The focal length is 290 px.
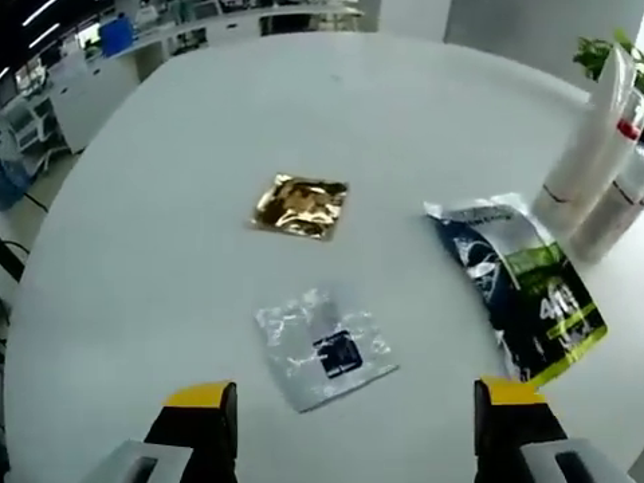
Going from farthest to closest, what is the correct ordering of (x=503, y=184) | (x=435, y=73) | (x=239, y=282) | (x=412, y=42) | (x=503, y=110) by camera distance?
(x=412, y=42) > (x=435, y=73) > (x=503, y=110) > (x=503, y=184) > (x=239, y=282)

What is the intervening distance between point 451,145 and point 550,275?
7.12 inches

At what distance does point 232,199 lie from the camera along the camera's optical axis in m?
0.227

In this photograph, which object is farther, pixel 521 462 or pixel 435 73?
pixel 435 73

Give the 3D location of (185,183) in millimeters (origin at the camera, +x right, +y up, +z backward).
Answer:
(-130, 57, -244)

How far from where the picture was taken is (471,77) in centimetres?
50.5

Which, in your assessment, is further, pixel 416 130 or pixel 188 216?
pixel 416 130

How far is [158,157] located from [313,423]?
30.8 cm

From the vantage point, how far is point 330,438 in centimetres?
11.7

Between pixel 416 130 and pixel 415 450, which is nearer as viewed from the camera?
pixel 415 450

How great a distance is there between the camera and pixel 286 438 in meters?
0.117

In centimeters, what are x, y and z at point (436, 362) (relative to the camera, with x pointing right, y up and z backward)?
(6.4, -6.8, -14.0)

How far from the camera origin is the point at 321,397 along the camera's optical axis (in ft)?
0.430

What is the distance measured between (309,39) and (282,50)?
164 millimetres

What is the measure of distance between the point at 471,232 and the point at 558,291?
88 mm

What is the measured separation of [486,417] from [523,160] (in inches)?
12.97

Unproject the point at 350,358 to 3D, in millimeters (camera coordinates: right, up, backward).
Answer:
(15, -63, -144)

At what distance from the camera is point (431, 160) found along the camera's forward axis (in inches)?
10.30

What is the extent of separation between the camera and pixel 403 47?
639 mm

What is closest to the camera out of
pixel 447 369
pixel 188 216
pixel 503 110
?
pixel 447 369

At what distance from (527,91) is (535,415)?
2.634 ft

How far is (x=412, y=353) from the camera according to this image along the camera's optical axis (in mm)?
144

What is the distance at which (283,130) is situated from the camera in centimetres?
29.6
